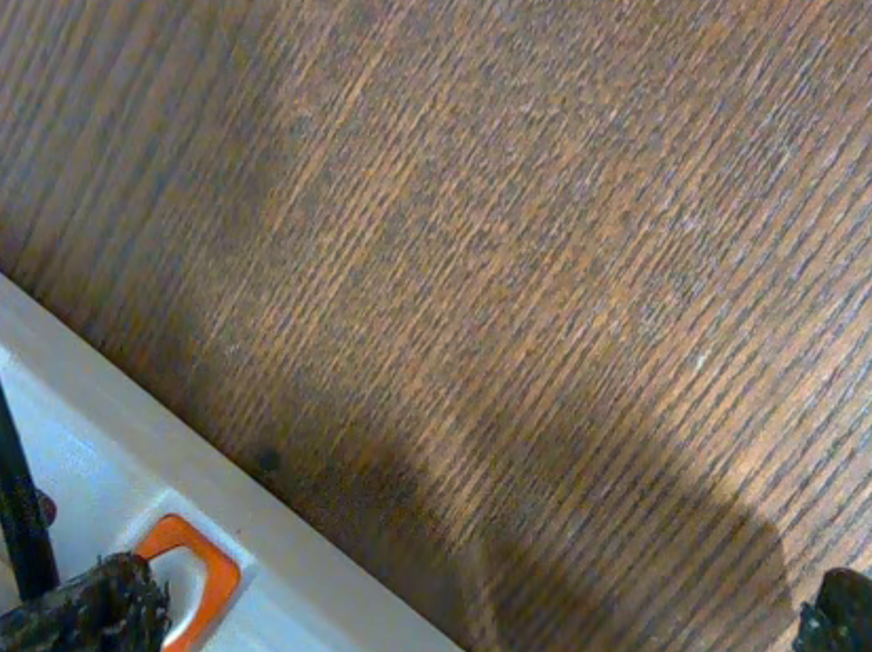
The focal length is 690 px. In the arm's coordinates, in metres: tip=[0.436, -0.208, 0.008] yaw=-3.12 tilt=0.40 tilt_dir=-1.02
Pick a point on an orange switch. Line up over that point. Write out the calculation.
Orange switch: pixel (174, 534)
Going straight down, the gripper lands at: (516, 541)
Gap right in the picture ≈ -0.050 m
Gap up in the picture ≈ 0.005 m
Picture right, in the arm's axes = (cos(yaw), sin(yaw)) = (cos(-3.12), sin(-3.12)) = (-1.000, -0.022)
Picture up, in the arm's axes = (-sin(yaw), cos(yaw)) = (0.022, -1.000)
Move = gap right × picture right + gap up × picture up = -0.050 × (-1.000, -0.022) + 0.005 × (0.022, -1.000) = (0.050, -0.004) m
New position = tip + move = (0.436, -0.208) + (0.050, -0.004) = (0.486, -0.212) m
Length of the move = √(0.050² + (-0.004)²) = 0.050 m
Lined up before the move (within 0.02 m)? 0.050 ≥ 0.02, so no
